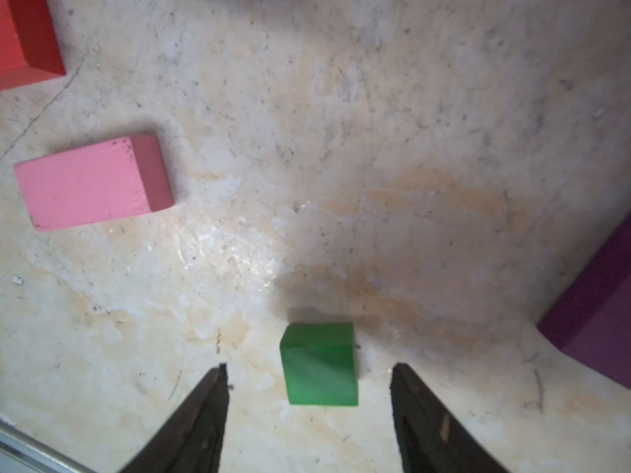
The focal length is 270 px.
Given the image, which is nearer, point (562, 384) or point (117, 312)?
point (562, 384)

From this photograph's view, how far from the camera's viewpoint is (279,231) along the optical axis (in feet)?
0.39

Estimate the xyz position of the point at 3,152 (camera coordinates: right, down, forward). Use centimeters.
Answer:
(-15.5, -3.9, 12.7)

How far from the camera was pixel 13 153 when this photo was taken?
127mm

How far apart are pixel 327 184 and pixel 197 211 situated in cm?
6.1

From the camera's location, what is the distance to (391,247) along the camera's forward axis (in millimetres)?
115

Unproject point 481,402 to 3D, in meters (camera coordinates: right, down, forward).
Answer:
(0.075, 0.070, 0.126)

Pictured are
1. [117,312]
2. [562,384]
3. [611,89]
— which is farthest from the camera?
[117,312]

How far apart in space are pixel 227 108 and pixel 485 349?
145 millimetres

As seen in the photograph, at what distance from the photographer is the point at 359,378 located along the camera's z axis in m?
0.13

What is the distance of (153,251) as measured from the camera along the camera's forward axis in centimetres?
13.0

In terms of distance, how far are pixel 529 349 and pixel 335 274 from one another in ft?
0.28

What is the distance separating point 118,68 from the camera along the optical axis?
11.1 centimetres

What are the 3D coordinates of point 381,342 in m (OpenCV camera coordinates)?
(0.030, 0.045, 0.126)

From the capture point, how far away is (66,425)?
166 mm

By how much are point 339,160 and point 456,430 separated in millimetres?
87

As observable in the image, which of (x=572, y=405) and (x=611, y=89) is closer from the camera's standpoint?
(x=611, y=89)

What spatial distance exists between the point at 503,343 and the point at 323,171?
0.10 m

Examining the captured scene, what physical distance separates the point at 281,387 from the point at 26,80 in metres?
0.18

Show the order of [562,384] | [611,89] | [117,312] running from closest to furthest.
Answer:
[611,89], [562,384], [117,312]

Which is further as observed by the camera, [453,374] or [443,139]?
[453,374]

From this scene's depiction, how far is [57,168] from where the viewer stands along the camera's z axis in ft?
0.36

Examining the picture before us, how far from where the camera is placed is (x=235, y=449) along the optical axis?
152 mm
